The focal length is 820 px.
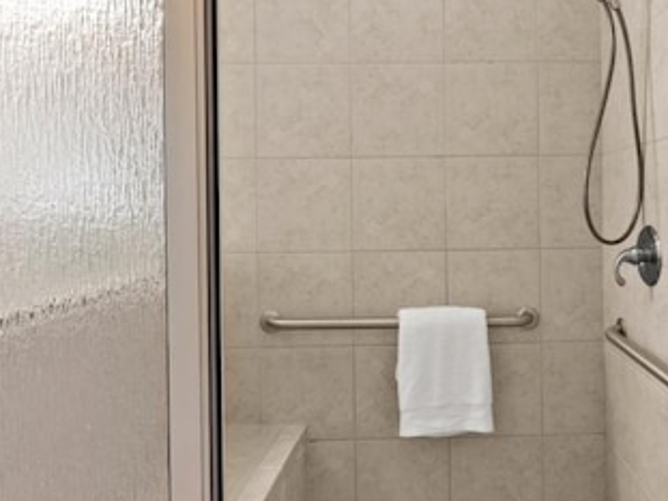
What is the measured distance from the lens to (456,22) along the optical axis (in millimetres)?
2211

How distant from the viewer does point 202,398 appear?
772 mm

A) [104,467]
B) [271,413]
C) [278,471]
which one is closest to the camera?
[104,467]

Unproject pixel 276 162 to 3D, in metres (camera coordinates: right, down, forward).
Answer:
(-0.15, -0.25, 2.30)

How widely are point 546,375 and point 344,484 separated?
0.63 meters

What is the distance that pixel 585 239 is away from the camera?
2.21m

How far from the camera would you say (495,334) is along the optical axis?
2272 mm

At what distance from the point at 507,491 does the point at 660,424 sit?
0.69m

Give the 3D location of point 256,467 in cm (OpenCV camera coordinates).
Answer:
(-17, 51, 201)

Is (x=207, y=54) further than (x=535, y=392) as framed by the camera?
No

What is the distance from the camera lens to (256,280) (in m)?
2.33

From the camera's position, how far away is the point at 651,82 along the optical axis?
1706 millimetres

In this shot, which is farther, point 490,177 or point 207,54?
point 490,177

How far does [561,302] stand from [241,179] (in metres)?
0.95

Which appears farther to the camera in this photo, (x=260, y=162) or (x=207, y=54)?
(x=260, y=162)

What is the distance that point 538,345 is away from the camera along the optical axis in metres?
2.25

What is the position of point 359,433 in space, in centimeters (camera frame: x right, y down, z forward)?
(8, 50, 232)

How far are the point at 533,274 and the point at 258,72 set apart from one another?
3.10 ft

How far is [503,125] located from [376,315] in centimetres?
63

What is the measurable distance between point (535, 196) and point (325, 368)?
0.75 metres

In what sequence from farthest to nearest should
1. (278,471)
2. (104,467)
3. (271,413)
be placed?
(271,413)
(278,471)
(104,467)

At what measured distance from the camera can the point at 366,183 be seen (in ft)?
7.46

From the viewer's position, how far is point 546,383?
225cm
